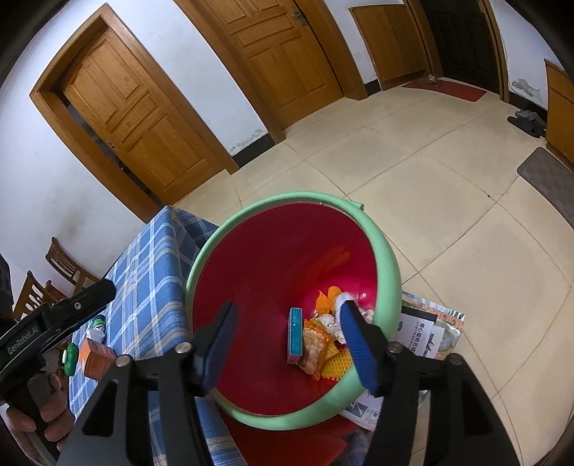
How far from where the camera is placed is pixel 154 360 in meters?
0.066

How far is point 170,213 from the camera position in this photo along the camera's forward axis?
400 millimetres

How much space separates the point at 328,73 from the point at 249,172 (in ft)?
4.121

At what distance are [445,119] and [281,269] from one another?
4.879ft

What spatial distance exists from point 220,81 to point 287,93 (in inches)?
25.49

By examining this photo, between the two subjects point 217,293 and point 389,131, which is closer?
point 217,293

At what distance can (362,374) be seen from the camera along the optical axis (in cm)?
7.5

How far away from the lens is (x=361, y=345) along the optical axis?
0.084m

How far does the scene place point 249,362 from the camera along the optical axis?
0.959 ft

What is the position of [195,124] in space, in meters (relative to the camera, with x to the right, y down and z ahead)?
(-0.685, -0.923, 1.339)

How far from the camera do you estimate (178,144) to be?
1.593 metres

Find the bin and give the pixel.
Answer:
(387, 265)

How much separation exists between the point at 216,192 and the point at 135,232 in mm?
923

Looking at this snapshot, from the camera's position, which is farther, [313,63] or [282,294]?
[313,63]

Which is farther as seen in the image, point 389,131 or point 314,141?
point 314,141

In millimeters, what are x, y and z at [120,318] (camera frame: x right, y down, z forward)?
(-268, 110, 264)

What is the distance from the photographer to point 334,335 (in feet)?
1.109

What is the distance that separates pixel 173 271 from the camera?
264mm
